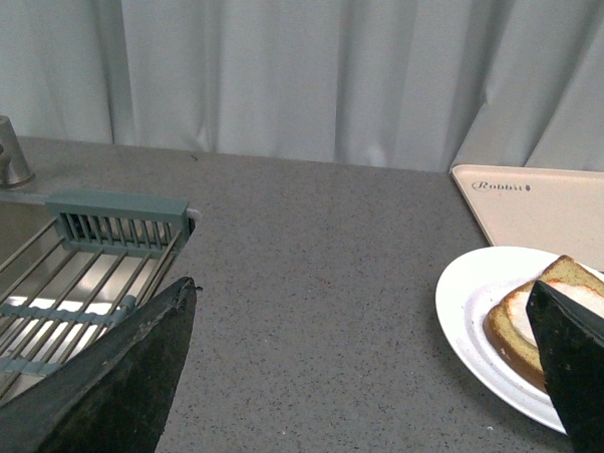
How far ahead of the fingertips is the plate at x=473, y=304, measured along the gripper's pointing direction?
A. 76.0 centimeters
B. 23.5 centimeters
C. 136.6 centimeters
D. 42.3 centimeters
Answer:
B
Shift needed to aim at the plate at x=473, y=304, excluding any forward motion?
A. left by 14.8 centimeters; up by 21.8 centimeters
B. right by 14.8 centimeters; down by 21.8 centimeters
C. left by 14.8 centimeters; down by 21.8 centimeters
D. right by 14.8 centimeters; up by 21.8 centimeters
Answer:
B
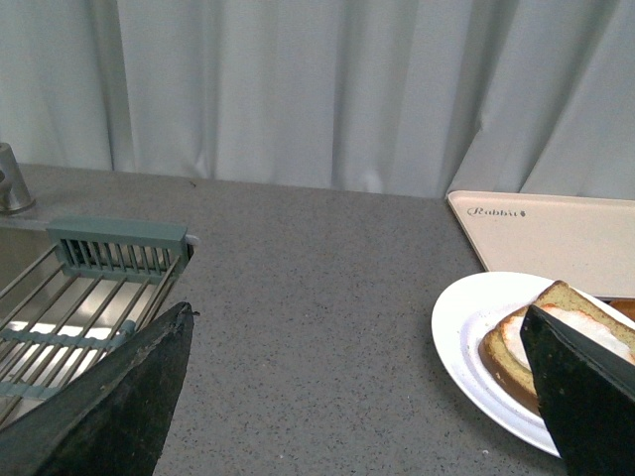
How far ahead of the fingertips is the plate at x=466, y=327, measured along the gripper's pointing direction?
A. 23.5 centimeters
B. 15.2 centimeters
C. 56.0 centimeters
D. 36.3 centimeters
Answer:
A
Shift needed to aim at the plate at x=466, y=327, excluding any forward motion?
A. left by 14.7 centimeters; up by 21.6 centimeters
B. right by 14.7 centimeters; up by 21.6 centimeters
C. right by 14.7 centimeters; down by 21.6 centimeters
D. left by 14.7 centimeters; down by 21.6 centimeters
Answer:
C
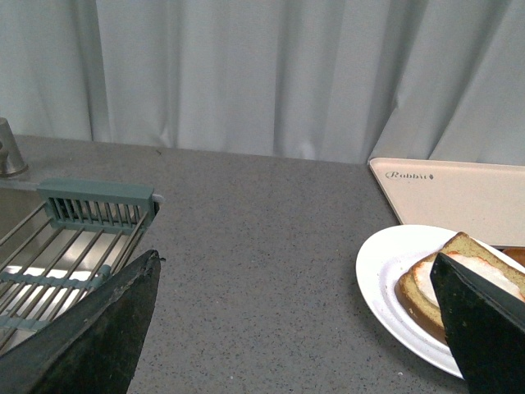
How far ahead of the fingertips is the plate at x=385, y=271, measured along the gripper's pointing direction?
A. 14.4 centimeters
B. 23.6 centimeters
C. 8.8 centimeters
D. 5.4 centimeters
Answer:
B
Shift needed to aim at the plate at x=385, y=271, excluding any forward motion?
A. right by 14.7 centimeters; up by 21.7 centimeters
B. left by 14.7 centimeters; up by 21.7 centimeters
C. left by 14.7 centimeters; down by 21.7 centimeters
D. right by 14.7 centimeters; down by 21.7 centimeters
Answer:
D
